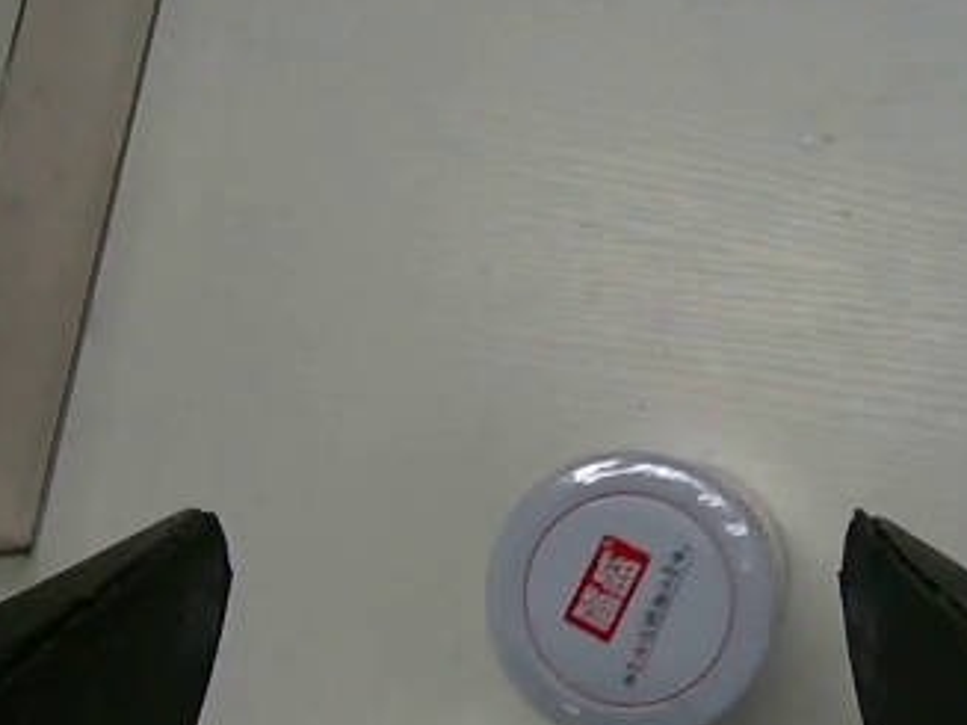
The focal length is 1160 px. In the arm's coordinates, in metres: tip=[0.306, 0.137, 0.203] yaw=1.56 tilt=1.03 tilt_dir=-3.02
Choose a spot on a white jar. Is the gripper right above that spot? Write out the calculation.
White jar: pixel (634, 596)
Spot straight below the gripper: (649, 548)
Gap right in the image ≈ -0.003 m
Gap up in the image ≈ -0.009 m
Image right, in the arm's axes = (cos(yaw), sin(yaw)) = (cos(1.56), sin(1.56)) = (0.011, 1.000)
Image up, in the arm's axes = (-sin(yaw), cos(yaw)) = (-1.000, 0.011)
Move = gap right × image right + gap up × image up = -0.003 × (0.011, 1.000) + (-0.009) × (-1.000, 0.011) = (0.009, -0.003) m
Target = tip + move = (0.306, 0.137) + (0.009, -0.003) = (0.315, 0.134) m
Distance to move = √(0.009² + (-0.003)²) = 0.009 m
Lined up (within 0.02 m)? 0.009 < 0.02, so yes
